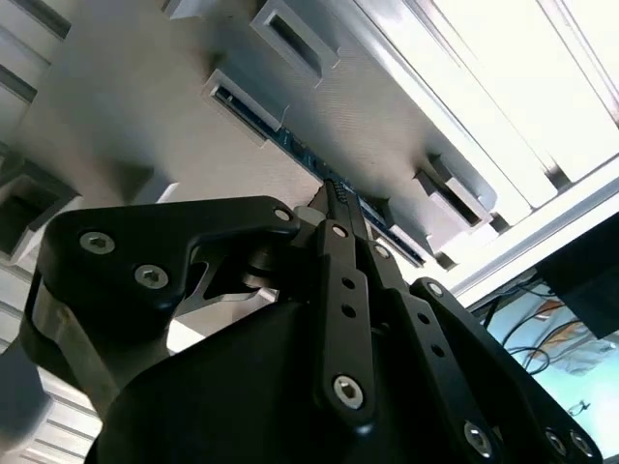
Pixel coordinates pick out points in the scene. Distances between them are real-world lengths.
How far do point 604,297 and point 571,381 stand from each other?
77.4 centimetres

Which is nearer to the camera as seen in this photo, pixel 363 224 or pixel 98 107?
pixel 363 224

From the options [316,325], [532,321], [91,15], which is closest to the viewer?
[316,325]

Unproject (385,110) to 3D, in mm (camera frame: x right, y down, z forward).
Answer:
(38, -58, 187)

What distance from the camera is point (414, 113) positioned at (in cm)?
18.7

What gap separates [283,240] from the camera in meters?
0.113

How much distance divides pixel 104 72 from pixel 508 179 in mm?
215

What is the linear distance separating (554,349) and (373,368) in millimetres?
1574

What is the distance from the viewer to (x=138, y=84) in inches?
7.11

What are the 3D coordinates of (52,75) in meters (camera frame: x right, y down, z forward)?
(-0.121, -0.072, 0.179)

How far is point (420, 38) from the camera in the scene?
17.3 cm

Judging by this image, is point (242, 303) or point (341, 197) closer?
point (341, 197)

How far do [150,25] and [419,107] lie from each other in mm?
129

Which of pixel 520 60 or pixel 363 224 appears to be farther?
pixel 520 60

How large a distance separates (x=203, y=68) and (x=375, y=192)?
10.7cm

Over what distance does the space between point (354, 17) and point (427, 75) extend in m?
0.044

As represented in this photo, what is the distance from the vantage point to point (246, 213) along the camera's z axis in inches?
4.32

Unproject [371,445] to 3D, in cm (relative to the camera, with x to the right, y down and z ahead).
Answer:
(1.1, 3.7, 6.4)

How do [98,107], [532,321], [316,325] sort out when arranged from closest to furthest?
1. [316,325]
2. [98,107]
3. [532,321]

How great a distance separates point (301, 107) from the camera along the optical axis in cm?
18.6

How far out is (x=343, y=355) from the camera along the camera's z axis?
0.073m

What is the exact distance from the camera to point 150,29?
0.551 feet

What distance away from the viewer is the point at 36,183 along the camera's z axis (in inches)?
7.91
